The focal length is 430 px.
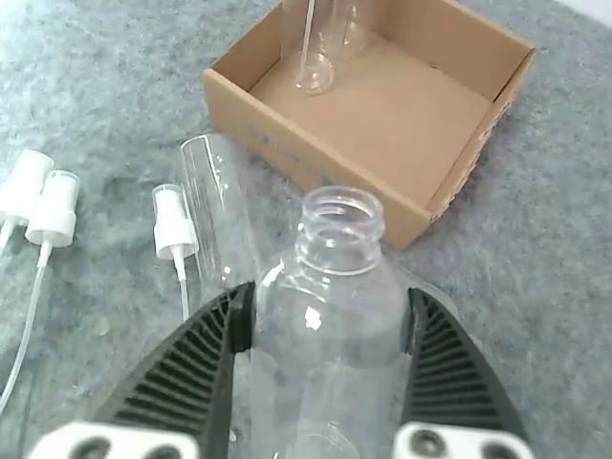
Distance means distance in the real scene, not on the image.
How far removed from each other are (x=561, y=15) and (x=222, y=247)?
364 millimetres

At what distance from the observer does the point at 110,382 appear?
22.9 cm

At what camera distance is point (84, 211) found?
26.3cm

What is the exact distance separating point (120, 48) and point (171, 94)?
0.191ft

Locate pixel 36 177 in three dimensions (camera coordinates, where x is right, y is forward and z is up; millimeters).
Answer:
(-170, 264, 32)

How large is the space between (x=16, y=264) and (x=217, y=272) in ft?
0.370

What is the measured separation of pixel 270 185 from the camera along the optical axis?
283 mm

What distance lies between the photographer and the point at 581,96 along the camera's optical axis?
1.129ft

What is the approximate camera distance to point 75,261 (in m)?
0.251

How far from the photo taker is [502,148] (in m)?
0.316

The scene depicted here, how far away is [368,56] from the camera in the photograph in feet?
1.091

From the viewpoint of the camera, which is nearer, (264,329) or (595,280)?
(264,329)

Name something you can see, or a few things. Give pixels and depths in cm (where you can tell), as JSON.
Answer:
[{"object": "clear open-necked bottle", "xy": [333, 239]}, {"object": "cardboard box", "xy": [382, 104], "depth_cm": 31.7}]

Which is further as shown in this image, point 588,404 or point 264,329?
point 588,404

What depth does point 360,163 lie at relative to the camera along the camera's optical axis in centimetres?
29.6

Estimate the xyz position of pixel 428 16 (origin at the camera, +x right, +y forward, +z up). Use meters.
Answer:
(0.082, 0.310, 0.153)

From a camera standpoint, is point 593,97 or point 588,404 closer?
point 588,404

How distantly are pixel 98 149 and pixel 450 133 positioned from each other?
0.791 ft
